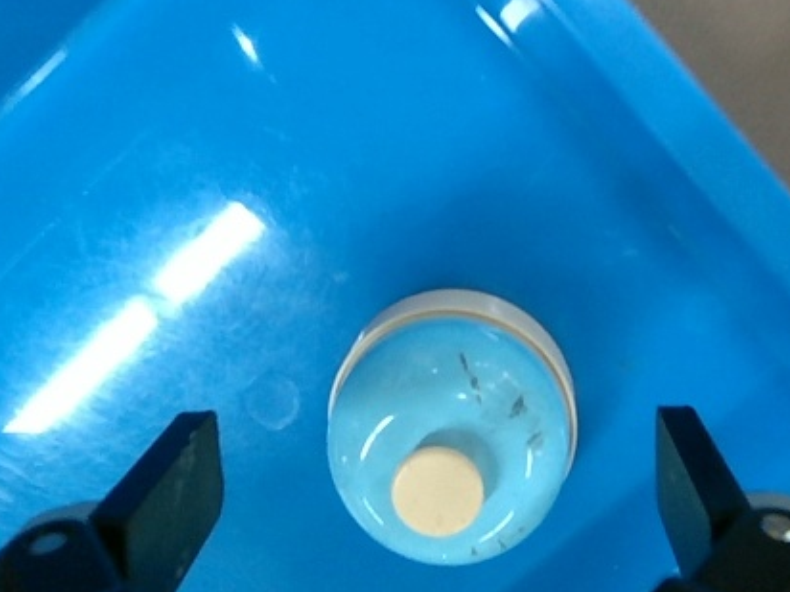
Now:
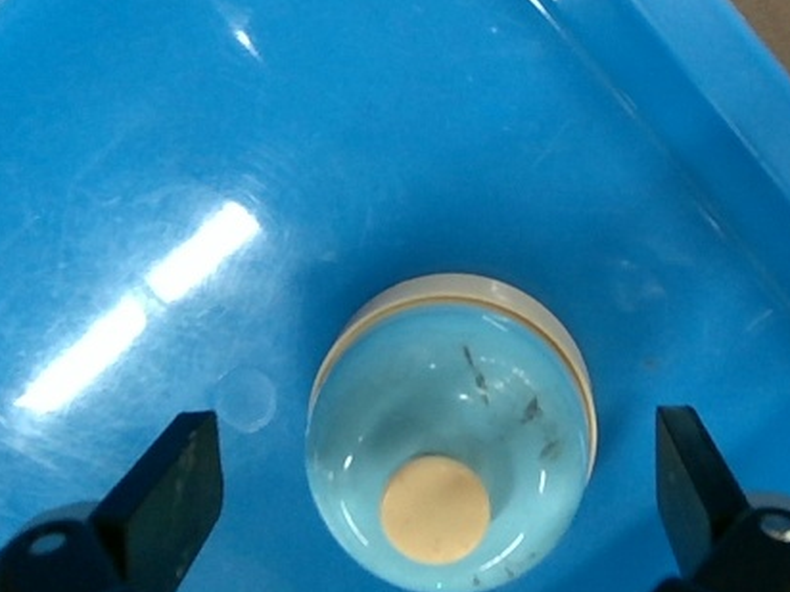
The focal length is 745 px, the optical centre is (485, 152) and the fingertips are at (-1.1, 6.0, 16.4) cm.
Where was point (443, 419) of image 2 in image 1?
[443, 415]
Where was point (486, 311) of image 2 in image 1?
[479, 322]
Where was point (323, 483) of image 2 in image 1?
[343, 471]
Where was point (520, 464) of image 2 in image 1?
[509, 453]
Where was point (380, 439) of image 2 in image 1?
[391, 432]
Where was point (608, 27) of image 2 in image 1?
[567, 64]
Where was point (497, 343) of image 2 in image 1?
[489, 350]
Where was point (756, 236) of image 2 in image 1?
[710, 252]
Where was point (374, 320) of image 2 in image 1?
[386, 331]
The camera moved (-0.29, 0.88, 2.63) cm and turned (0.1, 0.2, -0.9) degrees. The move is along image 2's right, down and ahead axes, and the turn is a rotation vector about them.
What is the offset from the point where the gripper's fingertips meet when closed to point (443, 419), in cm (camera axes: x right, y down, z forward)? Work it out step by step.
Same point in image 1: (443, 415)
Lens distortion: small
Without the rotation = (443, 415) rotated by (-0.1, -0.2, 0.9) degrees = (436, 416)
Shift in x = 436 − 443 = -7 px, too small to triangulate
Estimated depth ≈ 14.4 cm
Right of the camera = (x − centre x) × depth / focal length = (443 − 485) × 14.4 / 745 = -0.8 cm
Down from the camera = (y − centre y) × depth / focal length = (419 − 152) × 14.4 / 745 = 5.2 cm
Offset = (right, down, depth) − fingertips = (-0.8, 5.2, 14.4) − (-1.1, 6.0, 16.4) = (0.3, -0.8, -2.0) cm
Between the fingers? yes
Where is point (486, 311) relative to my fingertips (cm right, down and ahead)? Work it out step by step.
Same point in image 1: (479, 322)
Lens distortion: small
Without the rotation = (479, 322) rotated by (-0.1, -0.2, 0.9) degrees = (474, 323)
Shift in x = 474 − 486 = -12 px
Pixels from centre = 474 − 485 = -11 px
Depth = (focal length × move right − pixels from centre × move ahead) / shift = (745 × (-0.29) − (-11) × 2.63) / (-12) = (-216.05 − (-28.93)) / (-12) = -187.12 / (-12) = 15.6 cm
Right of the camera = (x − centre x) × depth / focal length = (486 − 485) × 15.6 / 745 = 0.0 cm
Down from the camera = (y − centre y) × depth / focal length = (311 − 152) × 15.6 / 745 = 3.3 cm
Offset = (right, down, depth) − fingertips = (0.0, 3.3, 15.6) − (-1.1, 6.0, 16.4) = (1.1, -2.7, -0.8) cm
Between the fingers? no
